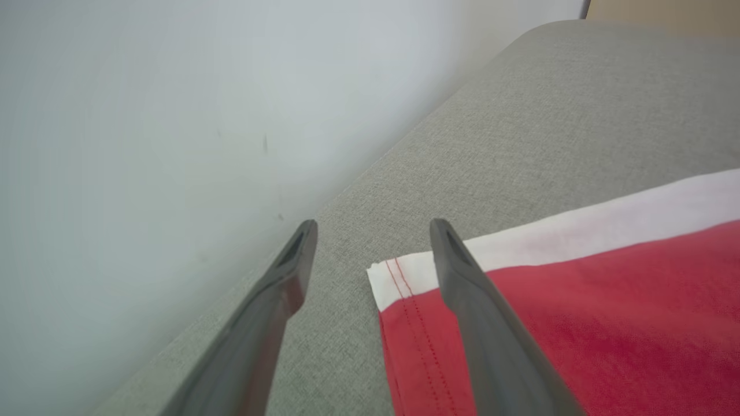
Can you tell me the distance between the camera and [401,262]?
0.581ft

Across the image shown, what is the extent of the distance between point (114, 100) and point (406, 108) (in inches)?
14.50

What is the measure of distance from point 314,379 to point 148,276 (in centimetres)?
23.1

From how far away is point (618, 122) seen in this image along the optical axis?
24.4cm

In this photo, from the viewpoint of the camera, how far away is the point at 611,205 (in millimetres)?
183

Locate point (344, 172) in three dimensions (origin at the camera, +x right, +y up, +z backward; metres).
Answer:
(-0.039, 0.071, -0.414)

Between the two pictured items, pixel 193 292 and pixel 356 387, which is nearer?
pixel 356 387

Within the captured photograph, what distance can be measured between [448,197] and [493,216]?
0.119 feet

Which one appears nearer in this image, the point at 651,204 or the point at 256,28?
the point at 651,204

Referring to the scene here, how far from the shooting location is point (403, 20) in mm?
373

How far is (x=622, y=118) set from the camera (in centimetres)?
24.6

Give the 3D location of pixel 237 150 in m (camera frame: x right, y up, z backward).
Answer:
(-0.136, 0.071, -0.284)

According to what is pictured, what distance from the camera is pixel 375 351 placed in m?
0.14

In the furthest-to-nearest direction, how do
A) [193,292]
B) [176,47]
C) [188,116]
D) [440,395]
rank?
[193,292], [188,116], [176,47], [440,395]

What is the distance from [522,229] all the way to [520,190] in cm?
3.9

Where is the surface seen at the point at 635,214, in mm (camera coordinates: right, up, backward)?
(166, 4, -172)

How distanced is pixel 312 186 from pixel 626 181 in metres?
0.32

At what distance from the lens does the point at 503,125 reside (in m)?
0.27

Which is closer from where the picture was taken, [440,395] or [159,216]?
[440,395]

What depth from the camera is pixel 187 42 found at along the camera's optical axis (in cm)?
21.7

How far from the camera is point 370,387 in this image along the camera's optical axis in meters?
0.13

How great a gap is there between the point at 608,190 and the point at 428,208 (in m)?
0.13

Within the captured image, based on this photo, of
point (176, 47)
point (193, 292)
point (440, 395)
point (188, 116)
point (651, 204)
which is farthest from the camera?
point (193, 292)
